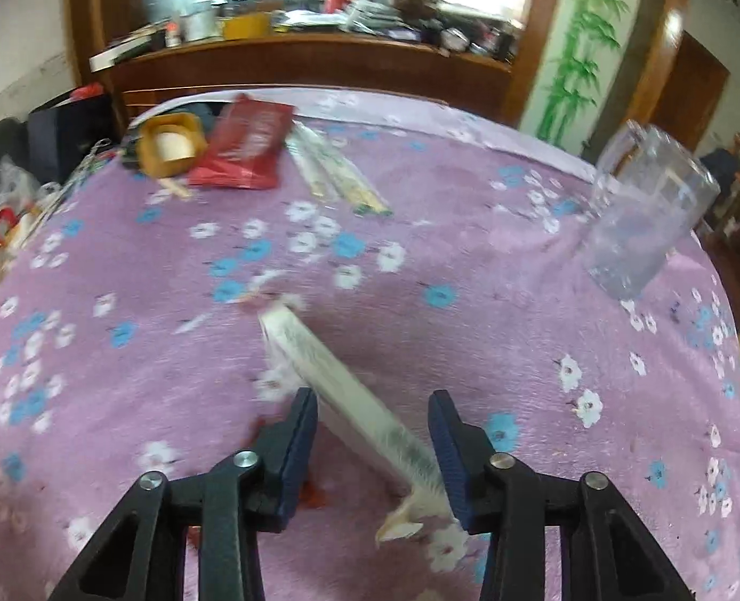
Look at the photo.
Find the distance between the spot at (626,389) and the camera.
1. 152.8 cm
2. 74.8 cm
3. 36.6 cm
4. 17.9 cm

4

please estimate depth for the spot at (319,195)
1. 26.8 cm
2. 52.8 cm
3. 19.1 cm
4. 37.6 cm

1

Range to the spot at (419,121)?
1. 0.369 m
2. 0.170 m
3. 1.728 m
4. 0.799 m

1

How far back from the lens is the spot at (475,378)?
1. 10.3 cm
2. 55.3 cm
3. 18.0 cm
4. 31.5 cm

3

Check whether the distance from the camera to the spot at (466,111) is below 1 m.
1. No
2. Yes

2

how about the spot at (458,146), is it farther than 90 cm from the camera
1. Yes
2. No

2

